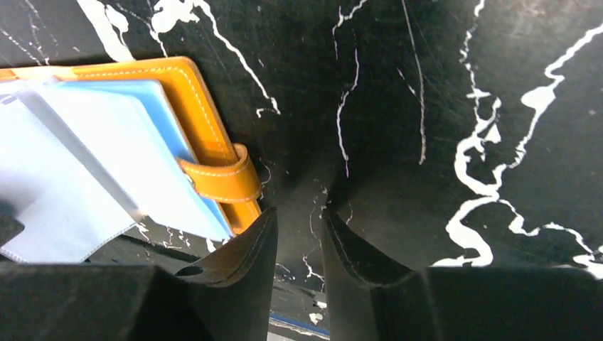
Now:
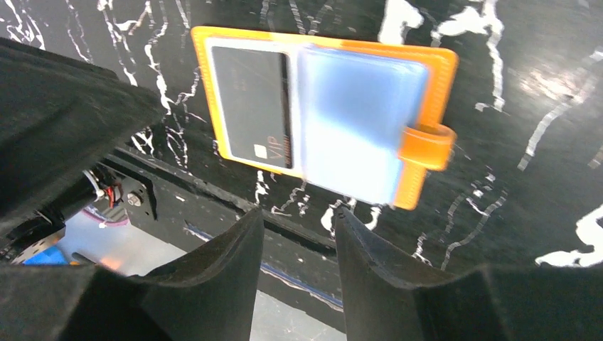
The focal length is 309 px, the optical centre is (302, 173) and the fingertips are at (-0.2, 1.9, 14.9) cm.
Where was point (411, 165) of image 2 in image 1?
[217, 200]
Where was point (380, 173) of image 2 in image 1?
[197, 212]
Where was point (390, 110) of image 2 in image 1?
[153, 144]
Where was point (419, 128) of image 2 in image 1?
[199, 160]
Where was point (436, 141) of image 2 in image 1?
[222, 174]
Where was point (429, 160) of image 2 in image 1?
[230, 195]
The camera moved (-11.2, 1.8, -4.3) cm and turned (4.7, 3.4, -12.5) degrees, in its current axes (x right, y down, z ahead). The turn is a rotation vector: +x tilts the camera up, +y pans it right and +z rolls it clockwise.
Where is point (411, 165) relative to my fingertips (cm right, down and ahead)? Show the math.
Match in image 1: (217, 200)
Lens distortion: small
Corrected for the turn = (217, 200) rotated by (-4.7, -3.4, 12.5) degrees = (190, 205)
Shift in x = 190 − 411 = -221 px
Pixels from centre = 190 − 302 = -112 px
Depth = (focal length × move right − pixels from centre × move ahead) ÷ shift = (309 × (-11.2) − (-112) × (-4.3)) ÷ (-221) = (-3460.8 − 481.6) ÷ (-221) = -3942.4 ÷ (-221) = 17.8 cm
Right of the camera = (x − centre x) × depth ÷ focal length = (411 − 302) × 17.8 ÷ 309 = 6.3 cm
Down from the camera = (y − centre y) × depth ÷ focal length = (165 − 173) × 17.8 ÷ 309 = -0.5 cm
From the fingertips = (right, down, depth) − fingertips = (6.3, -0.5, 17.8) − (-0.2, 1.9, 14.9) = (6.5, -2.4, 2.9) cm
Between the fingers? no
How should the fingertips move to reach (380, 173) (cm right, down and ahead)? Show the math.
Match in image 1: (197, 212)
Lens distortion: small
Corrected for the turn = (197, 212) rotated by (-4.7, -3.4, 12.5) degrees = (166, 212)
Shift in x = 166 − 380 = -214 px
Pixels from centre = 166 − 302 = -136 px
Depth = (focal length × move right − pixels from centre × move ahead) ÷ shift = (309 × (-11.2) − (-136) × (-4.3)) ÷ (-214) = (-3460.8 − 584.8) ÷ (-214) = -4045.6 ÷ (-214) = 18.9 cm
Right of the camera = (x − centre x) × depth ÷ focal length = (380 − 302) × 18.9 ÷ 309 = 4.8 cm
Down from the camera = (y − centre y) × depth ÷ focal length = (173 − 173) × 18.9 ÷ 309 = 0.0 cm
From the fingertips = (right, down, depth) − fingertips = (4.8, 0.0, 18.9) − (-0.2, 1.9, 14.9) = (5.0, -1.9, 4.0) cm
Between the fingers? no
